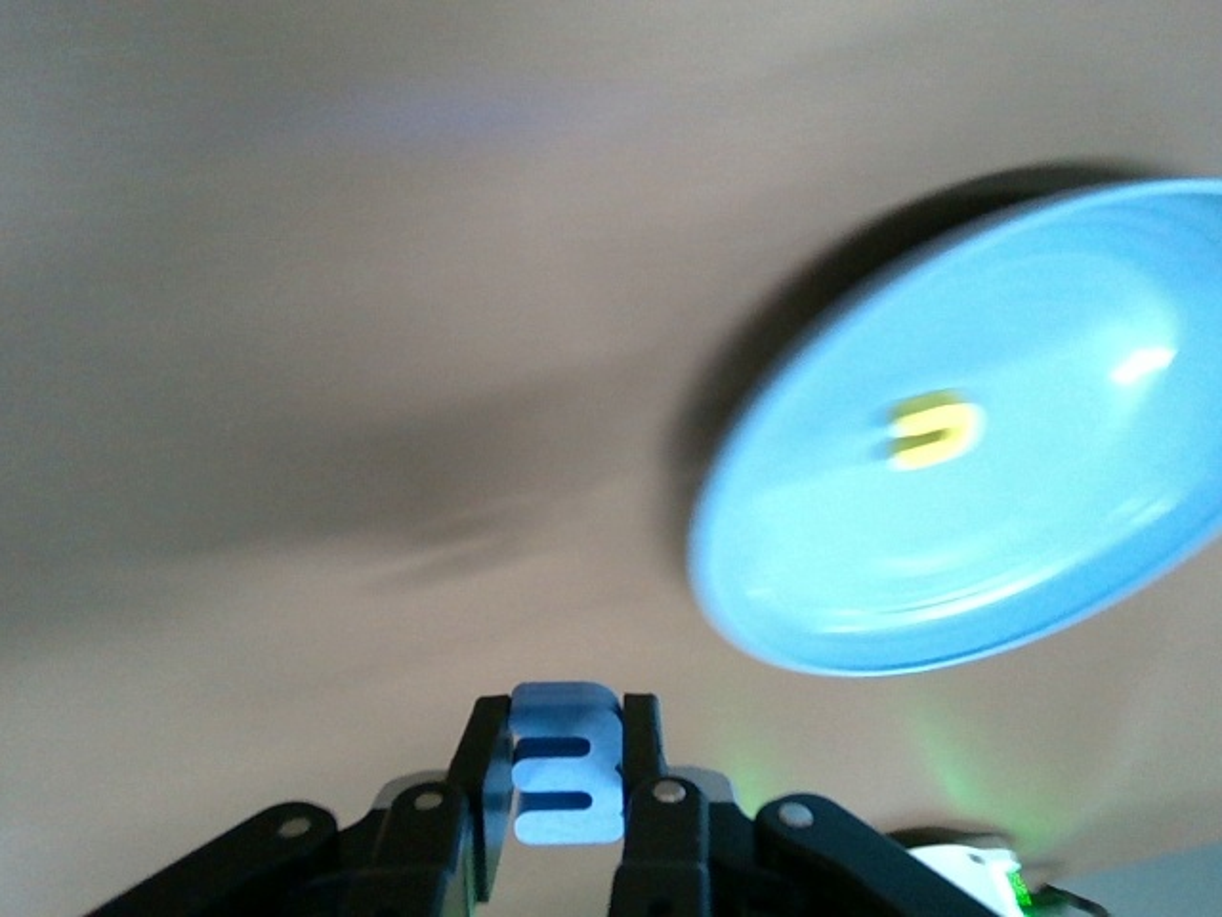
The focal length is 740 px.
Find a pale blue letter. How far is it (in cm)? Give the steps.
Pixel: (566, 763)
Edge pixels: (566, 682), (566, 845)
Span in pixels = 845 - 682 = 163 px
Physical span ~ 3.4 cm
Depth = focal length * physical span / span in pixels = 740 * 3.4 / 163 = 15.4 cm
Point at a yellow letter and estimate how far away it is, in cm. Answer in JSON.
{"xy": [928, 432], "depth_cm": 22.0}
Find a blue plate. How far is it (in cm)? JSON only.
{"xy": [1068, 533], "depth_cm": 27.2}
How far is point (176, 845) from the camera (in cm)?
34.2
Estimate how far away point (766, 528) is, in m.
0.244
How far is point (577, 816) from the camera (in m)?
0.148
